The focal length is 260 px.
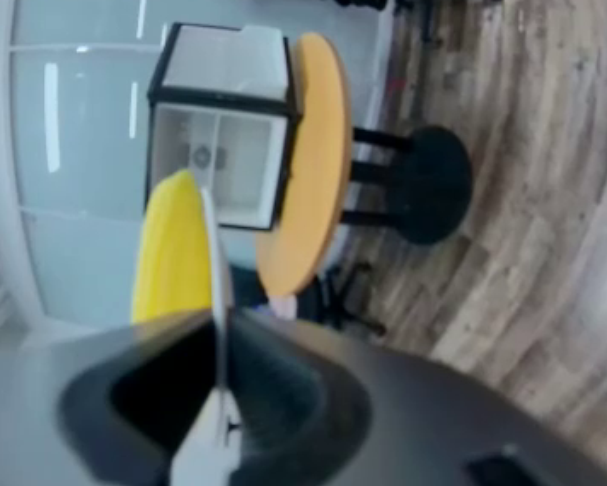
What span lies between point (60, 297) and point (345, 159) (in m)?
2.255

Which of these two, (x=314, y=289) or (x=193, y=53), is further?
(x=314, y=289)

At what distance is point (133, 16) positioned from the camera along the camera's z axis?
0.769 metres

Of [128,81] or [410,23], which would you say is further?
[410,23]

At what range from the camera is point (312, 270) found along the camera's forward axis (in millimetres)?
653

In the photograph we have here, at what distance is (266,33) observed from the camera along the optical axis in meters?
0.698

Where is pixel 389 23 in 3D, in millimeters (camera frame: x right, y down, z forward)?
(621, -1257, 1249)

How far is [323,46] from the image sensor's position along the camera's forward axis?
0.578 m

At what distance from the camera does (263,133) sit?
90.4 centimetres

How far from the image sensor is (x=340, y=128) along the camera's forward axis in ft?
1.719

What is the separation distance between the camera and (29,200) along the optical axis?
1033 millimetres

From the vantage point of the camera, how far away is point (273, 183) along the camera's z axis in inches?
32.50

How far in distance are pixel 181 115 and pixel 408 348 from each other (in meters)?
1.429

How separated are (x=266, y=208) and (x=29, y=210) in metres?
1.646

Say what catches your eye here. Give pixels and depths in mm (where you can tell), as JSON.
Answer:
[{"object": "yellow corn cob", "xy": [169, 253], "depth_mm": 127}, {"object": "plate", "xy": [212, 253]}]

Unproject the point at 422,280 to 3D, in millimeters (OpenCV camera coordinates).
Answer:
(549, 181, 1239)

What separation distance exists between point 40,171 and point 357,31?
212.7cm

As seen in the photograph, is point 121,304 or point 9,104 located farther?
point 121,304
